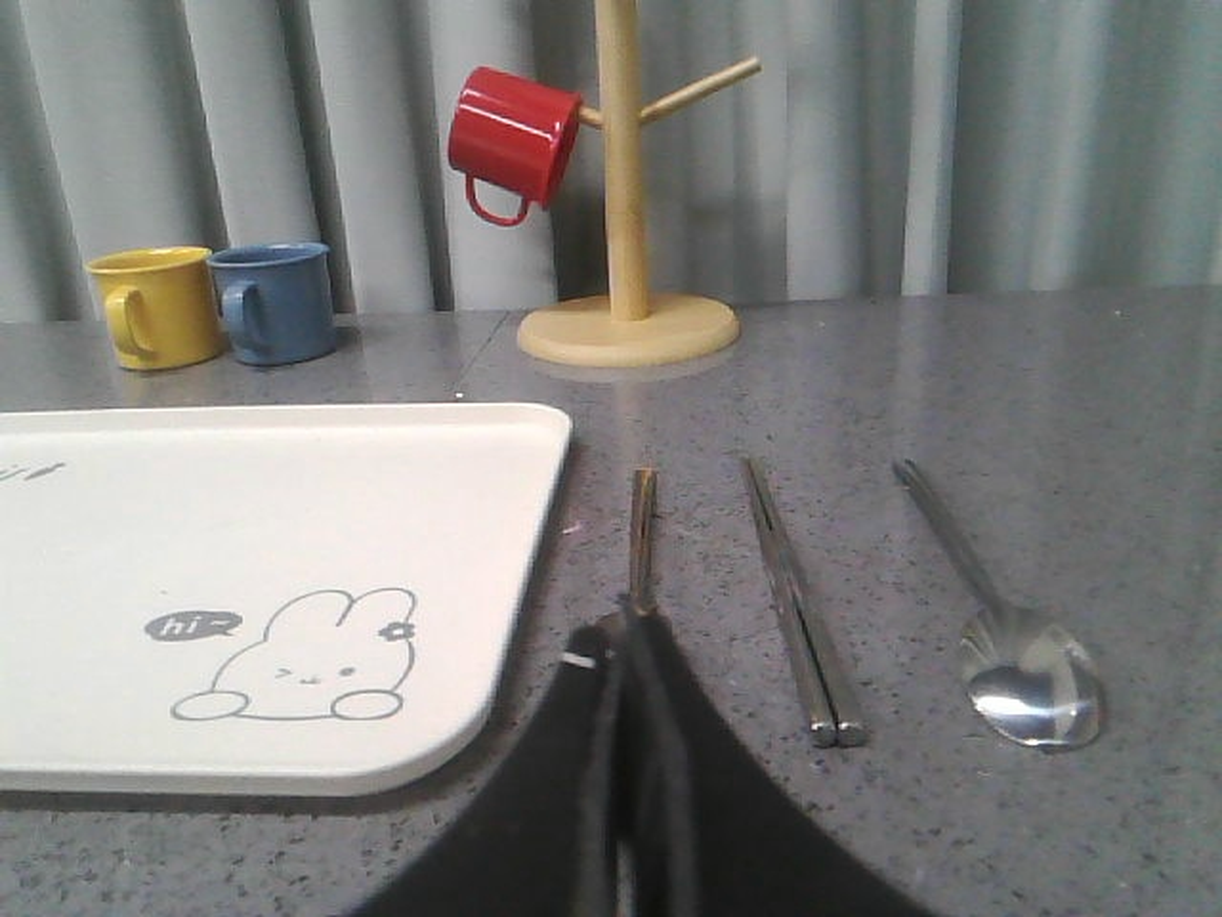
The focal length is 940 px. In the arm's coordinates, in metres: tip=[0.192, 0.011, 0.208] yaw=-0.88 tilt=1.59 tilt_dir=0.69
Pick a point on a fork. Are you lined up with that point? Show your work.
Fork: pixel (644, 526)
Going straight down, the gripper lands: below the image
Error right in the image ≈ 0.005 m
Error up in the image ≈ 0.236 m
Image right, in the arm's axes = (cos(yaw), sin(yaw)) = (cos(-0.88), sin(-0.88)) = (0.637, -0.771)
Image up, in the arm's axes = (-sin(yaw), cos(yaw)) = (0.771, 0.637)
Move = error right * image right + error up * image up = 0.005 * (0.637, -0.771) + 0.236 * (0.771, 0.637) = (0.185, 0.146) m
Goal = tip + move = (0.192, 0.011) + (0.185, 0.146) = (0.377, 0.157) m
Distance to move = sqrt(0.185^2 + 0.146^2) = 0.236 m
Lined up (within 0.02 m)? 0.236 >= 0.02, so no
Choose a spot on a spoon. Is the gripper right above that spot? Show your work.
Spoon: pixel (1022, 669)
Going straight down, the gripper lands: below the image
Error right in the image ≈ 0.111 m
Error up in the image ≈ 0.137 m
Image right, in the arm's axes = (cos(yaw), sin(yaw)) = (cos(-0.88), sin(-0.88)) = (0.637, -0.771)
Image up, in the arm's axes = (-sin(yaw), cos(yaw)) = (0.771, 0.637)
Move = error right * image right + error up * image up = 0.111 * (0.637, -0.771) + 0.137 * (0.771, 0.637) = (0.176, 0.002) m
Goal = tip + move = (0.192, 0.011) + (0.176, 0.002) = (0.368, 0.013) m
Distance to move = sqrt(0.176^2 + 0.002^2) = 0.176 m
Lined up (within 0.02 m)? 0.176 >= 0.02, so no
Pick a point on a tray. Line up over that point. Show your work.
Tray: pixel (289, 518)
Going straight down, the gripper lands: below the image
Error right in the image ≈ -0.142 m
Error up in the image ≈ 0.255 m
Image right, in the arm's axes = (cos(yaw), sin(yaw)) = (cos(-0.88), sin(-0.88)) = (0.637, -0.771)
Image up, in the arm's axes = (-sin(yaw), cos(yaw)) = (0.771, 0.637)
Move = error right * image right + error up * image up = -0.142 * (0.637, -0.771) + 0.255 * (0.771, 0.637) = (0.106, 0.272) m
Goal = tip + move = (0.192, 0.011) + (0.106, 0.272) = (0.298, 0.283) m
Distance to move = sqrt(0.106^2 + 0.272^2) = 0.292 m
Lined up already (within 0.02 m)? 0.292 >= 0.02, so no
